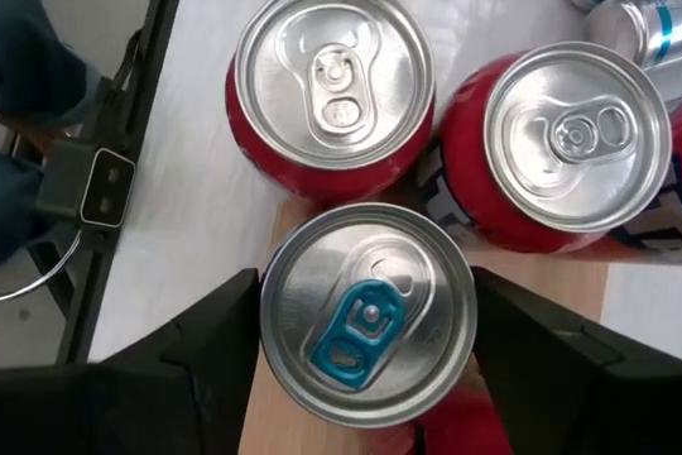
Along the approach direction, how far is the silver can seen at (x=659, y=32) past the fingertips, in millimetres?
Estimated 178 millimetres.
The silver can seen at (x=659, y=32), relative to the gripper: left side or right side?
Pretty sure it's right.
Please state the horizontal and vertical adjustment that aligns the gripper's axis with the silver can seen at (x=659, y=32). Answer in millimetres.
Move 193 millimetres right and 79 millimetres up.
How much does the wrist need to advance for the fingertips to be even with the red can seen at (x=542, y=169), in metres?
0.017 metres forward.
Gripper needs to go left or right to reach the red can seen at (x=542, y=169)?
It's right for the red can seen at (x=542, y=169).
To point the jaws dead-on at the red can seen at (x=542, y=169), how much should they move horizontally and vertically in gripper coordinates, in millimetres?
It's 51 millimetres right and 30 millimetres up.
